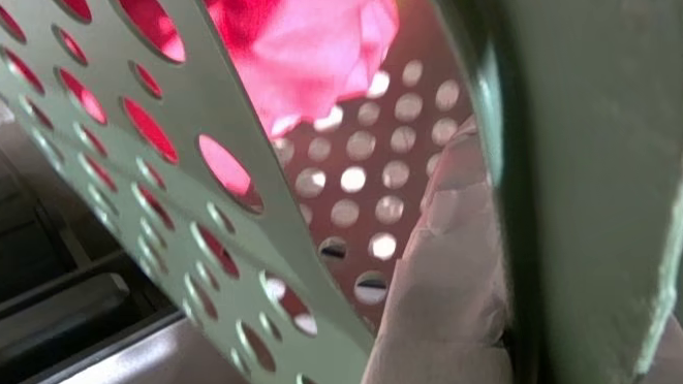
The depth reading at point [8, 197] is 48.5 centimeters.
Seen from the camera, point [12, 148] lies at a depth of 57.4 centimeters.
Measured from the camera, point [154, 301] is 40.4 centimeters away.
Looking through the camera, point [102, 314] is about 38.4 centimeters away.
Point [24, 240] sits 46.5 centimeters from the camera.
